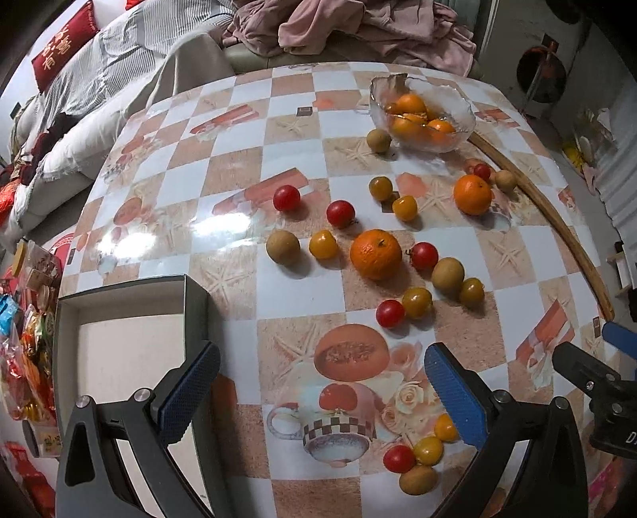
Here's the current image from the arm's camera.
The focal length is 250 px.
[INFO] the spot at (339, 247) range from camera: 19 centimetres
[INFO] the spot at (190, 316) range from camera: 15 centimetres
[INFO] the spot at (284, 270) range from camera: 19 centimetres
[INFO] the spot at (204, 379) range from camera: 9 centimetres
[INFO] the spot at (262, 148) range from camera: 24 centimetres
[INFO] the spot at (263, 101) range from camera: 29 centimetres
